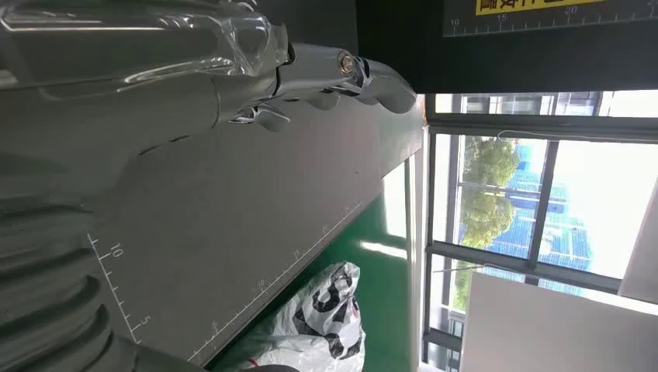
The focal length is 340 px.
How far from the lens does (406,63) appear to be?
0.970 feet

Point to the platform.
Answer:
(257, 210)

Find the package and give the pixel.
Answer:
(322, 326)
